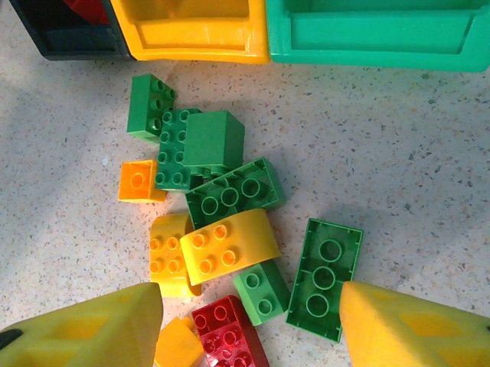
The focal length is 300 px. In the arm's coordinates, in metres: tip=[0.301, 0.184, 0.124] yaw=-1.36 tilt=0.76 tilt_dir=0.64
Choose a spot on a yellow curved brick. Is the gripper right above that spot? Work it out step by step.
Yellow curved brick: at (237, 242)
Where the gripper would land: (307, 275)
Error right in the picture ≈ -0.036 m
Error up in the picture ≈ 0.019 m
Picture right, in the arm's axes = (cos(yaw), sin(yaw)) = (cos(-1.36), sin(-1.36)) = (0.209, -0.978)
Picture up, in the arm's axes = (-sin(yaw), cos(yaw)) = (0.978, 0.209)
Move = error right × picture right + error up × picture up = -0.036 × (0.209, -0.978) + 0.019 × (0.978, 0.209) = (0.011, 0.039) m
Goal = tip + move = (0.301, 0.184) + (0.011, 0.039) = (0.312, 0.223) m
Length of the move = √(0.011² + 0.039²) = 0.041 m
Lined up (within 0.02 m)? 0.041 ≥ 0.02, so no
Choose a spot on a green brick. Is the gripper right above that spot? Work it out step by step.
Green brick: at (261, 286)
Where the gripper would land: (307, 275)
Error right in the picture ≈ -0.026 m
Error up in the picture ≈ -0.006 m
Picture right, in the arm's axes = (cos(yaw), sin(yaw)) = (cos(-1.36), sin(-1.36)) = (0.209, -0.978)
Picture up, in the arm's axes = (-sin(yaw), cos(yaw)) = (0.978, 0.209)
Move = error right × picture right + error up × picture up = -0.026 × (0.209, -0.978) + (-0.006) × (0.978, 0.209) = (-0.011, 0.024) m
Goal = tip + move = (0.301, 0.184) + (-0.011, 0.024) = (0.290, 0.208) m
Length of the move = √((-0.011)² + 0.024²) = 0.026 m
Lined up (within 0.02 m)? 0.026 ≥ 0.02, so no
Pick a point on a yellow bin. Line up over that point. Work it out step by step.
Yellow bin: at (178, 30)
Where the gripper would land: (307, 275)
Error right in the picture ≈ -0.078 m
Error up in the picture ≈ 0.170 m
Picture right, in the arm's axes = (cos(yaw), sin(yaw)) = (cos(-1.36), sin(-1.36)) = (0.209, -0.978)
Picture up, in the arm's axes = (-sin(yaw), cos(yaw)) = (0.978, 0.209)
Move = error right × picture right + error up × picture up = -0.078 × (0.209, -0.978) + 0.170 × (0.978, 0.209) = (0.150, 0.112) m
Goal = tip + move = (0.301, 0.184) + (0.150, 0.112) = (0.451, 0.296) m
Length of the move = √(0.150² + 0.112²) = 0.187 m
Lined up before the move (within 0.02 m)? 0.187 ≥ 0.02, so no
